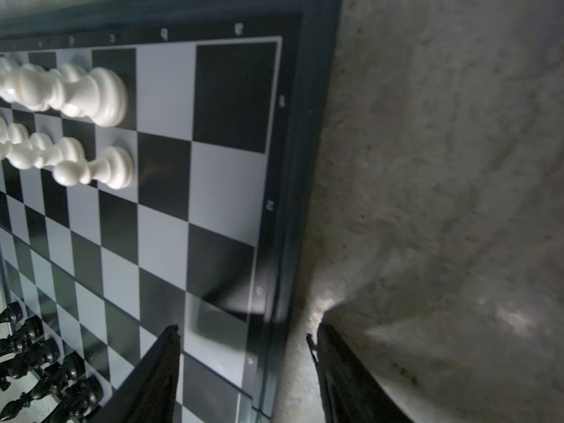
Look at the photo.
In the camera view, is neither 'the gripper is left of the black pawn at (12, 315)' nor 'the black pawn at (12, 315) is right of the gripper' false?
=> No
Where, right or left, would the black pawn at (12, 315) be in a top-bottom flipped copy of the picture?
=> Left
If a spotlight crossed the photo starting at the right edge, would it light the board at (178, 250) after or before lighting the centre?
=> After
